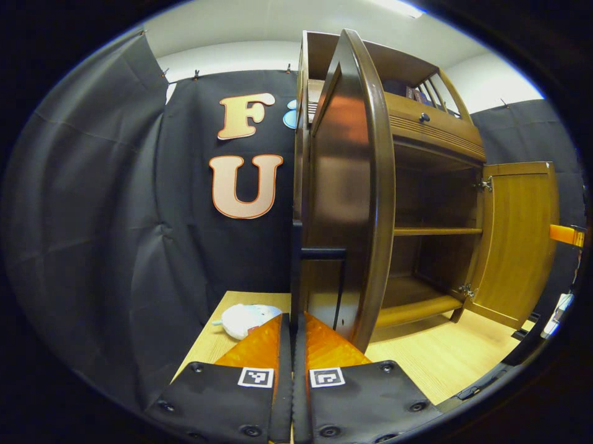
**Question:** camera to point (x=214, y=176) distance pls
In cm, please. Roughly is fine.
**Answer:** That's 83 centimetres.

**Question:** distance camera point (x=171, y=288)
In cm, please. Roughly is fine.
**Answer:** Maybe 76 centimetres.

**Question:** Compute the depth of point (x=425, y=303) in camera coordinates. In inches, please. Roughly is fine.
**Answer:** That's 20 inches.

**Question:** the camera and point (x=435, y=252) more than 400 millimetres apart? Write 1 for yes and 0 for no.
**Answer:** 1

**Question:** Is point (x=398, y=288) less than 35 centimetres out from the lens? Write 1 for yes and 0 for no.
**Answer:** 0

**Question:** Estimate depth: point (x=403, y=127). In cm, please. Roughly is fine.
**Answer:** It's 36 centimetres away.

